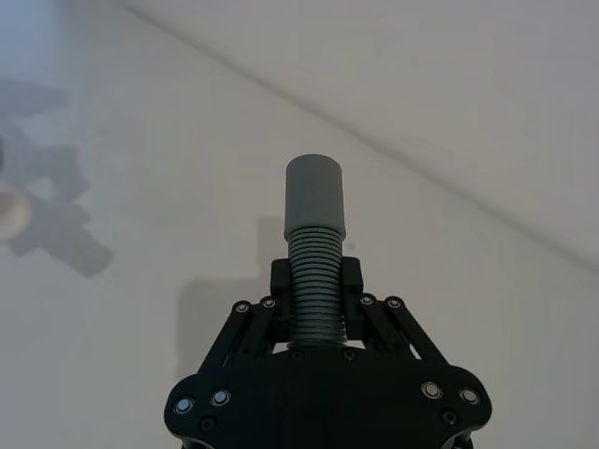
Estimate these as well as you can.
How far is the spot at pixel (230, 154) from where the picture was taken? 31.7 cm.
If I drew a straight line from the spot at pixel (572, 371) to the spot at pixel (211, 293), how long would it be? 24.7 cm.
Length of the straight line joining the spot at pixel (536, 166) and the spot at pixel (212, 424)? 33.0 cm.
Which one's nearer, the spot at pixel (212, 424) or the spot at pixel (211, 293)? The spot at pixel (212, 424).
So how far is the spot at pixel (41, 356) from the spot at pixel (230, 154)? 19.7 cm.
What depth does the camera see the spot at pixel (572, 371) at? 24.7 cm.
